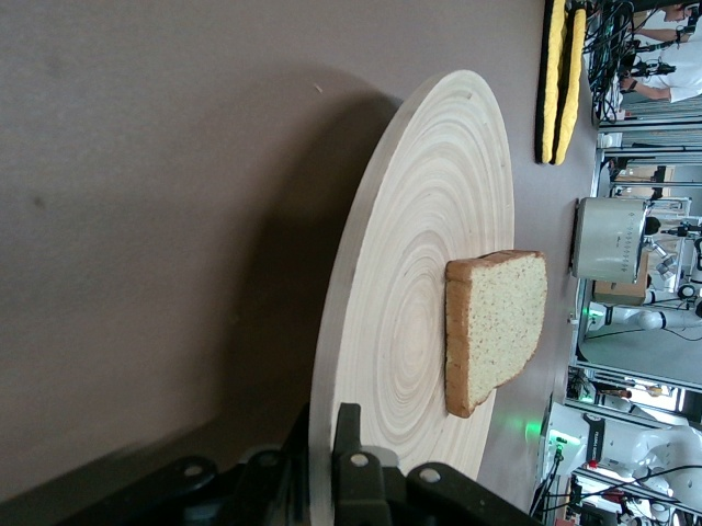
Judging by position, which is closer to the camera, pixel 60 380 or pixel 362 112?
pixel 60 380

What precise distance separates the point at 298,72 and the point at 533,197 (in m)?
0.565

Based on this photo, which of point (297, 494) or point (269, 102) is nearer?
point (297, 494)

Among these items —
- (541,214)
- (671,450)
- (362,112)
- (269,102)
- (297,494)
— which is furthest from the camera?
(671,450)

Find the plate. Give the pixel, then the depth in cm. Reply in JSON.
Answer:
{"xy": [427, 241], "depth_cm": 24.6}

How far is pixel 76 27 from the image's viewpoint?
0.100m

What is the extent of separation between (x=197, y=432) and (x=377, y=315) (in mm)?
94

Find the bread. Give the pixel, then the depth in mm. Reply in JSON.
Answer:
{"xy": [499, 329], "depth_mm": 319}

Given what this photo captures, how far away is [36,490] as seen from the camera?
10.5 cm

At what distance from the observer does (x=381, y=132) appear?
0.230m

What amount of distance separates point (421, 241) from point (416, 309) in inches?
1.63

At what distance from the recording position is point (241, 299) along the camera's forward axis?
0.156 metres

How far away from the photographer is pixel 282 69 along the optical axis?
16.0 cm

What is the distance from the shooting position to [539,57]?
0.572 meters

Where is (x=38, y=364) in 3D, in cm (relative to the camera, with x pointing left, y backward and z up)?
(7.6, -10.1, -2.3)

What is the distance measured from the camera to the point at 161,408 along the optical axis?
131mm

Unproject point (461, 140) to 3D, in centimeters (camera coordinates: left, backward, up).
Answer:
(-6.1, -24.1, 7.2)

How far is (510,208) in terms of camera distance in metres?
0.332

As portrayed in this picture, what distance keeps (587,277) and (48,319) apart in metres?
1.409
